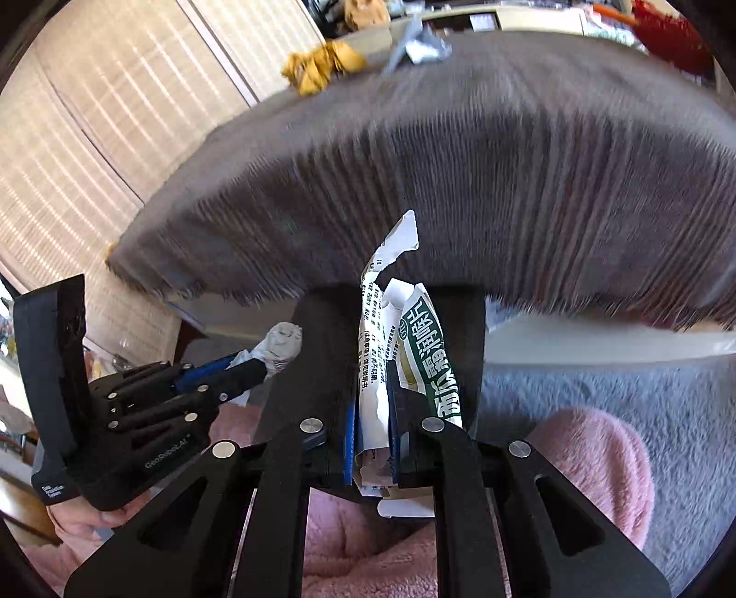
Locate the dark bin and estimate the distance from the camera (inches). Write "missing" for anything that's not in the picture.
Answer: <323, 330>, 10.6 in
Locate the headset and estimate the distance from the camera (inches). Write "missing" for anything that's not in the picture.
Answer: missing
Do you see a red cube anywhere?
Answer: no
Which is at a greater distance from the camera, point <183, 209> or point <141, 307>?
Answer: point <141, 307>
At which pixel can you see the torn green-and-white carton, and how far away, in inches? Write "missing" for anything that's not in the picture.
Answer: <415, 348>, 5.1 in
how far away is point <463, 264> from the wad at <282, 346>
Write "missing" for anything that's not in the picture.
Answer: approx. 5.6 in
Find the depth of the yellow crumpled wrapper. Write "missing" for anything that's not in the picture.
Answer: approx. 9.3 in
